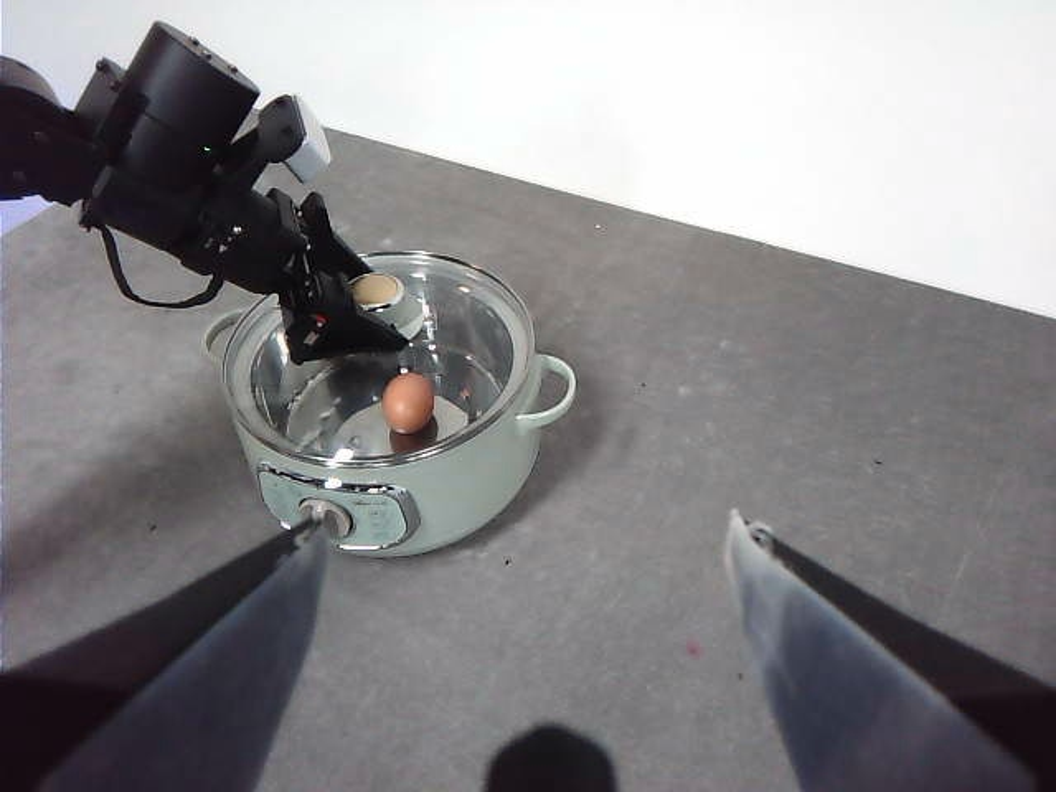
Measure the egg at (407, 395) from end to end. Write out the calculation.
True size ≈ 4.9 cm
Edge pixels: (407, 373), (407, 433)
Apparent size = 433 - 373 = 60 px
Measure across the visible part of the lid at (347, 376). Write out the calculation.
True size ≈ 23.0 cm
Edge pixels: (242, 422), (521, 303)
Apparent size = √((521 - 242)² + (422 - 303)²) = 303 px
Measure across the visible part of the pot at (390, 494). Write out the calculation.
True size ≈ 22.5 cm
Edge pixels: (251, 466), (533, 346)
Apparent size = √((533 - 251)² + (466 - 346)²) = 306 px
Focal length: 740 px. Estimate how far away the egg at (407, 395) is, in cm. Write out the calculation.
Distance = focal length × true size / apparent size = 740 × 4.9 / 60 = 60.4 cm
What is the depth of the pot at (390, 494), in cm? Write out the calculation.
Distance = focal length × true size / apparent size = 740 × 22.5 / 306 = 54.4 cm
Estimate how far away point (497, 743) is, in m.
0.505
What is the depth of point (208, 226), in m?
0.448
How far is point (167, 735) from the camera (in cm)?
8.0
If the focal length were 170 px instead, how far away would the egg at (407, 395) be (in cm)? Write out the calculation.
Distance = focal length × true size / apparent size = 170 × 4.9 / 60 = 13.9 cm
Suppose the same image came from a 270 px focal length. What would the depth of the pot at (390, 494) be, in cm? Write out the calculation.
Distance = focal length × true size / apparent size = 270 × 22.5 / 306 = 19.9 cm
